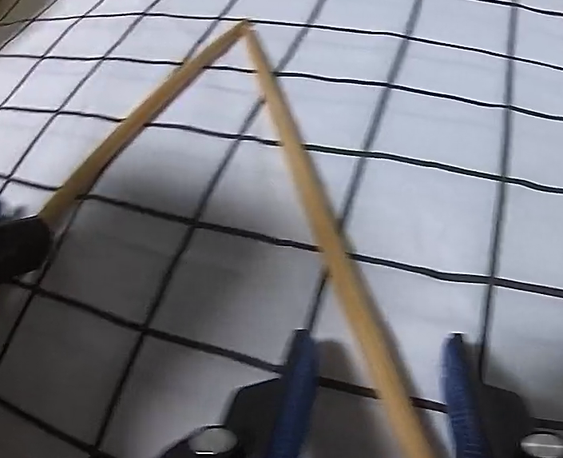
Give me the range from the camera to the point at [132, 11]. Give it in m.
0.252 m
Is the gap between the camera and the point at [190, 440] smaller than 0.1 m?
Yes
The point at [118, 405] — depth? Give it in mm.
127 mm
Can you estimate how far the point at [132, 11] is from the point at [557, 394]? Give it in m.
0.271 m
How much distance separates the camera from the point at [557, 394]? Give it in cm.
10.9 cm
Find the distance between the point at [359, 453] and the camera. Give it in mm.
111 mm
